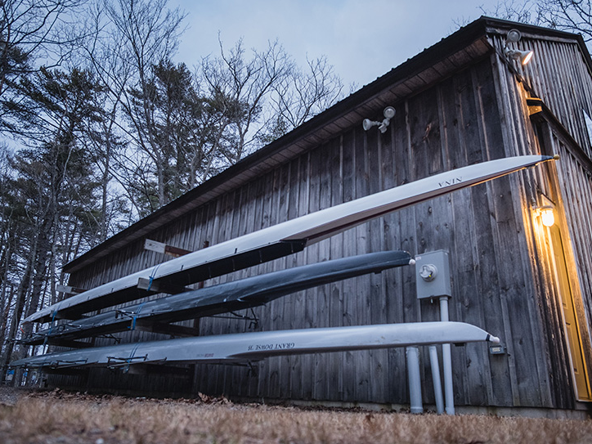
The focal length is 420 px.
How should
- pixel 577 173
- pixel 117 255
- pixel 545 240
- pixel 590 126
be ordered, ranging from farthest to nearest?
pixel 117 255
pixel 590 126
pixel 577 173
pixel 545 240

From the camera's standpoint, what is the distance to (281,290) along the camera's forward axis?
194 inches

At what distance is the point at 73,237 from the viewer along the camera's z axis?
18523mm

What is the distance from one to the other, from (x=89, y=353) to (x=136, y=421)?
6071mm

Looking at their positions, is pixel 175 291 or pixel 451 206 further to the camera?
pixel 175 291

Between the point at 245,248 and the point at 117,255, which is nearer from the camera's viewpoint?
the point at 245,248

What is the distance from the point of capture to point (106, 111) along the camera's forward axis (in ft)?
46.8

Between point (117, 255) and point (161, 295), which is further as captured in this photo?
point (117, 255)

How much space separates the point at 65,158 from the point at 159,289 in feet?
36.0

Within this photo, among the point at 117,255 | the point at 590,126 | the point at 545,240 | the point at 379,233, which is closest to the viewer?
the point at 545,240

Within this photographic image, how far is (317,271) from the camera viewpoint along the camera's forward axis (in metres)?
4.78

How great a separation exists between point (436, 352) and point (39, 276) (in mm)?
13946

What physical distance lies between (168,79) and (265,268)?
35.4 feet

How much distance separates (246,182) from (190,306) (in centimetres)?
320

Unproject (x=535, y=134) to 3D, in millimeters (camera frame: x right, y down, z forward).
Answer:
(3012, -1101, 5405)

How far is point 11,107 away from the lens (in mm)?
6418

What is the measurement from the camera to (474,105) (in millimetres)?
5127

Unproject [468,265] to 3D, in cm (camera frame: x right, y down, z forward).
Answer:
(185, 47, 456)

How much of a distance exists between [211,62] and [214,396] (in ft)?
42.1

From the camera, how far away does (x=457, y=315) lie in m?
4.47

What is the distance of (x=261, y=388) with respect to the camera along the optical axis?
20.0 ft

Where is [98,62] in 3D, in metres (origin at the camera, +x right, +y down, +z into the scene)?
(-6.53, -5.26, 13.66)

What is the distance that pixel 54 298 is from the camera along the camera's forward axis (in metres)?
16.8
